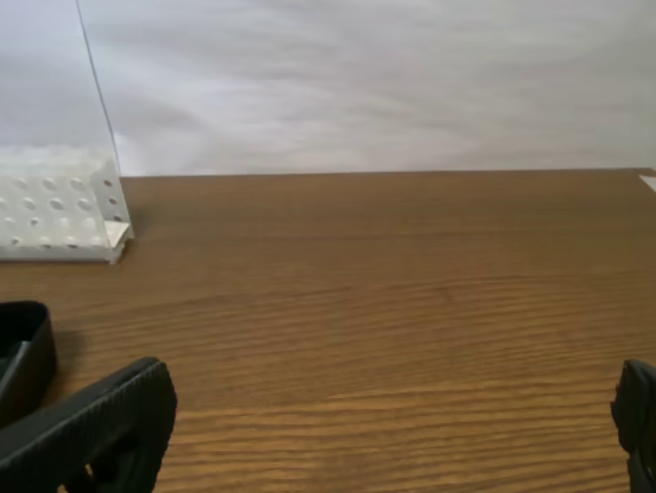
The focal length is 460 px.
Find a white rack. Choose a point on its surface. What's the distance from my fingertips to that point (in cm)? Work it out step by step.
Where the fingertips would meet: at (397, 381), depth ≈ 9.8 cm
White rack: at (36, 200), depth ≈ 39.1 cm
Ahead = object depth - fingertip depth = 39.1 - 9.8 = 29.3 cm
Right of the fingertips ≈ -31.1 cm
Down from the fingertips ≈ -6.9 cm
Straight-line distance = √(ahead² + right² + down²) = √(29.3² + (-31.1)² + (-6.9)²) = 43.3 cm
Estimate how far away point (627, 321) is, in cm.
40.1
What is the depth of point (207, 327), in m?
0.36
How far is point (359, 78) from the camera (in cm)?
57.4
